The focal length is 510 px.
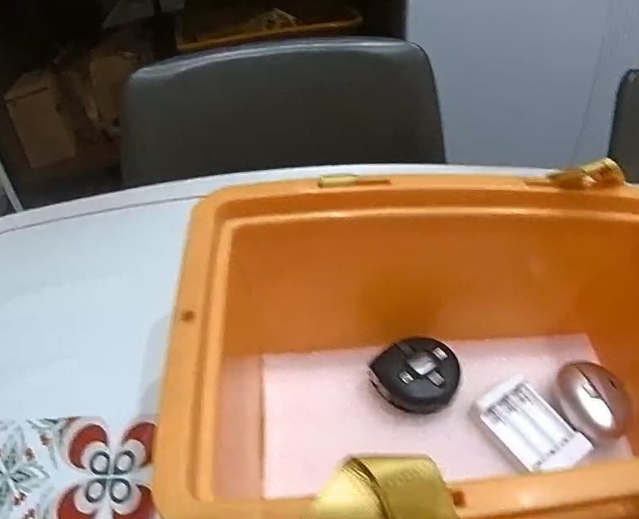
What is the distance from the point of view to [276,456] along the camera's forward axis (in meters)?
0.306

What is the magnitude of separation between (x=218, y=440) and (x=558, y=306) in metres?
0.263

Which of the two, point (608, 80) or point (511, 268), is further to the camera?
point (608, 80)

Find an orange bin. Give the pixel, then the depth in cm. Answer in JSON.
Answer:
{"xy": [192, 412], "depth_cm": 18.3}

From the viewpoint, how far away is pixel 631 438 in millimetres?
292

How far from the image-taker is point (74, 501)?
0.968 ft

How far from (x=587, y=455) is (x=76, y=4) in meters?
1.475

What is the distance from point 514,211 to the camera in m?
0.288

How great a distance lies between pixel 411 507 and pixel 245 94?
526 millimetres

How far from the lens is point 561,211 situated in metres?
0.289

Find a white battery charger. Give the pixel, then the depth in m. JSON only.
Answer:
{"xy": [530, 423], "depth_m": 0.302}

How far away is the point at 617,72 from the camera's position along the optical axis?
871mm

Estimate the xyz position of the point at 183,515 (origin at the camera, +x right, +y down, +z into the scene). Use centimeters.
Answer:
(-4.6, 8.3, 15.1)

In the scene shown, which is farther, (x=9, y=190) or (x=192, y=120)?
(x=9, y=190)

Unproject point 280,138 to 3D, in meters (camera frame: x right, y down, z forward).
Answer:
(-0.045, -0.146, 0.600)

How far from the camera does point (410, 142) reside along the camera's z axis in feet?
2.003

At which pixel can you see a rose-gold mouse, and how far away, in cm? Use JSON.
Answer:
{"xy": [593, 398], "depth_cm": 29.2}

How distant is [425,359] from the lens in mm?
321

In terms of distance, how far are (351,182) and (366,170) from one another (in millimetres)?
277

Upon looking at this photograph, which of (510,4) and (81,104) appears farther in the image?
(81,104)
